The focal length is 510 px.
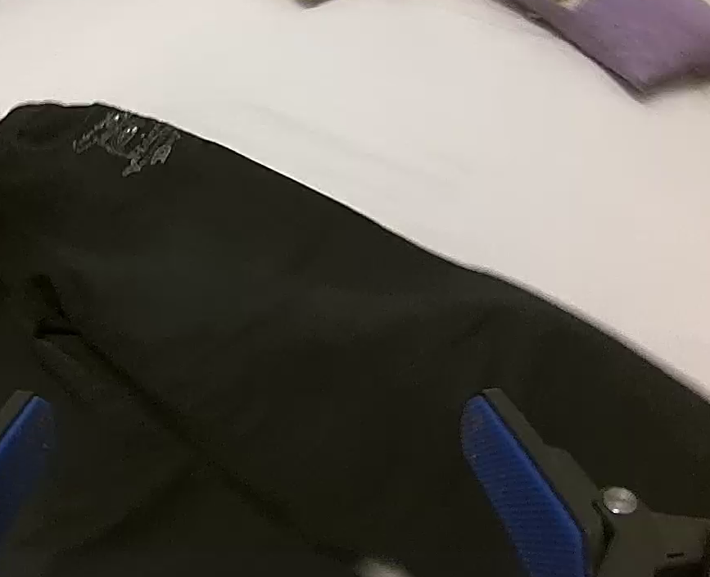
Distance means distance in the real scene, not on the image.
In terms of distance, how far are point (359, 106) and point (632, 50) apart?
465mm

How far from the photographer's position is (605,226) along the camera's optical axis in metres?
0.432

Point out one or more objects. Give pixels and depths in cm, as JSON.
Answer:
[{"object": "bed", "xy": [378, 106], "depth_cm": 52.8}, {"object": "black pants", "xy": [255, 336], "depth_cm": 28.0}]

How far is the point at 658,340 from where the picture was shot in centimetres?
35.7

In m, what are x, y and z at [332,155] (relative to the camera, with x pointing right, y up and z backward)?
(-0.019, 0.126, -0.471)

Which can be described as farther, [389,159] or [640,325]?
[389,159]

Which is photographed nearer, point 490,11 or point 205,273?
point 205,273

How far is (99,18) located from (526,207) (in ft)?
2.529

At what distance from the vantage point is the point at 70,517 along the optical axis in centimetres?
20.4

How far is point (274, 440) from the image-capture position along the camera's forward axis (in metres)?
0.244

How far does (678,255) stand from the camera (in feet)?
1.362

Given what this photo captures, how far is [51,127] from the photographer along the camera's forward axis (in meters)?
0.385

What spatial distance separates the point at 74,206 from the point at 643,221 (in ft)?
1.673

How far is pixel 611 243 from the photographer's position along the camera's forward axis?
41.8 cm

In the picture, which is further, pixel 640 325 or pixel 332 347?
pixel 640 325

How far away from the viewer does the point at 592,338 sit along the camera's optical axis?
276 mm

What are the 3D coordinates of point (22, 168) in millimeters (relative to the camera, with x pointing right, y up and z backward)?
(-274, 98, -345)

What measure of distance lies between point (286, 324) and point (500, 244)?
211mm
